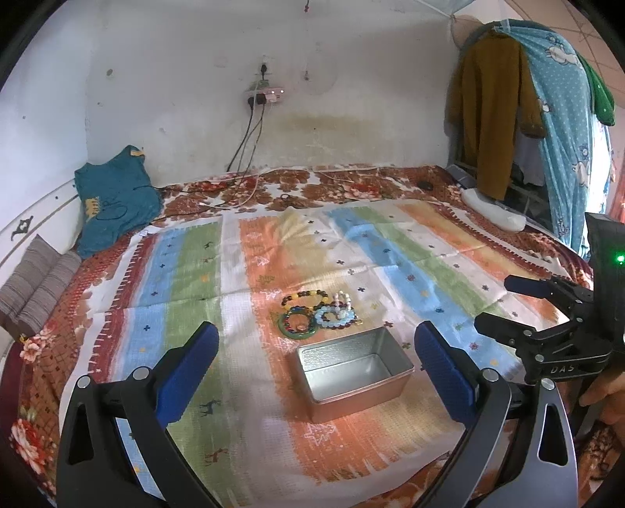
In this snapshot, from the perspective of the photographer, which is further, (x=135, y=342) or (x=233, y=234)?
(x=233, y=234)

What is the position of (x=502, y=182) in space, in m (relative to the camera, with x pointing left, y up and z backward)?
(-0.929, 0.378, -0.894)

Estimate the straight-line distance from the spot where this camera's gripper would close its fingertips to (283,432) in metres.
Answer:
0.226

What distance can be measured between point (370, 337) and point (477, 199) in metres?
1.082

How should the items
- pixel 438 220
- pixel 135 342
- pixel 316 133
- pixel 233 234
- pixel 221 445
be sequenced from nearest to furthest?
pixel 221 445, pixel 135 342, pixel 233 234, pixel 438 220, pixel 316 133

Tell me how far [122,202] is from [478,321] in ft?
3.591

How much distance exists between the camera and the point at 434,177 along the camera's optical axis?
1.180 meters

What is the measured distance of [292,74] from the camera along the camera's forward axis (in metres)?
0.874

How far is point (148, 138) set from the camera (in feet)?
2.737

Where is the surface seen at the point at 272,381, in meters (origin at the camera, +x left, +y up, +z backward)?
(0.066, -0.183, -0.316)

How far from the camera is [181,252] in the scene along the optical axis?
0.606 metres

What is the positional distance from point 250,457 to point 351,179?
112.2cm

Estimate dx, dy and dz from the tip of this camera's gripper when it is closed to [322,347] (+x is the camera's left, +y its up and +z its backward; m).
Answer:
(-0.007, -0.090, -0.189)

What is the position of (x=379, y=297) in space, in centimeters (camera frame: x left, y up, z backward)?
(-13.3, -8.5, -49.3)

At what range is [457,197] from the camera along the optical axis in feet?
3.637

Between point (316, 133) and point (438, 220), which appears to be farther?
point (316, 133)

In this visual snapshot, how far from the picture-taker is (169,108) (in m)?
0.797

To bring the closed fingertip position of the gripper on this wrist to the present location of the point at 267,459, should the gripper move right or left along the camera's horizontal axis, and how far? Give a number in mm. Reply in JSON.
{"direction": "left", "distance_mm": 59}

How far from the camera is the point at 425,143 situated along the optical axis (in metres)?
1.241

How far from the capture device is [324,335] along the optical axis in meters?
0.412

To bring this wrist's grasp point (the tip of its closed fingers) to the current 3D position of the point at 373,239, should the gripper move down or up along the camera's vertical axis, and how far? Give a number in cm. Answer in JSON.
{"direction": "up", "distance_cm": 9.1}

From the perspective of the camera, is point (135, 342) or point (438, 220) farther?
point (438, 220)

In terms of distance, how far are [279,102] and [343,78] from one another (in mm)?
347

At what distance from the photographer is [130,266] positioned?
53.5 centimetres

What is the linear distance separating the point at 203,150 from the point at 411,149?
1143mm

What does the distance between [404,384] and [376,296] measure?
0.236 metres

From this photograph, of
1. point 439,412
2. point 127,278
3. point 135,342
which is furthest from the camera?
point 127,278
